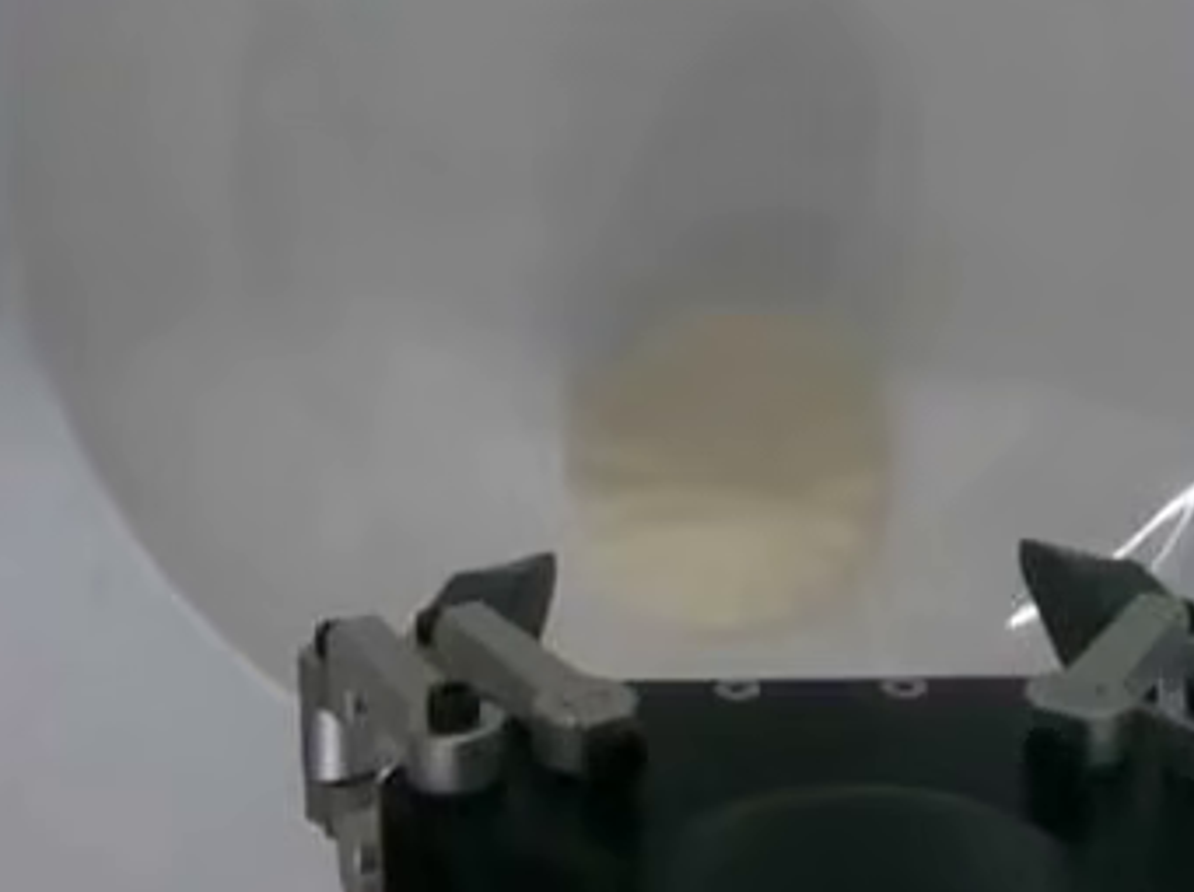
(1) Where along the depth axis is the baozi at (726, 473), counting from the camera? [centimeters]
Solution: 29.7
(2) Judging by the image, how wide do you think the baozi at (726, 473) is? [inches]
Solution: 3.3
